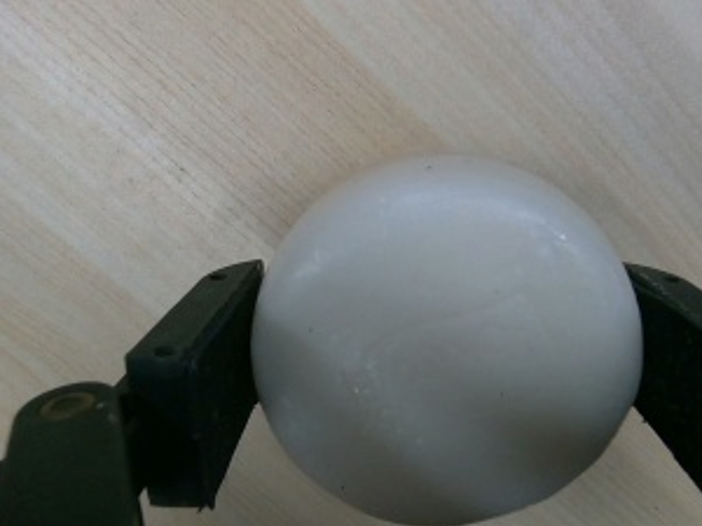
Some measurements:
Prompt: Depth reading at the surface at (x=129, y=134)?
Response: About 5.0 in.

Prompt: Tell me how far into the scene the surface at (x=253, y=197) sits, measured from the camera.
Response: About 5.0 in.

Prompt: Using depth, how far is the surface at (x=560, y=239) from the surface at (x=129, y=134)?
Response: About 4.1 in.

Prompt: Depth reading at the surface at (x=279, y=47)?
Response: About 4.7 in.

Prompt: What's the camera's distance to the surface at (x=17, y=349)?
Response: About 5.6 in.

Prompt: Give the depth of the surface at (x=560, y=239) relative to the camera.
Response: About 2.7 in.

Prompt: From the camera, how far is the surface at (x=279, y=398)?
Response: About 3.0 in.

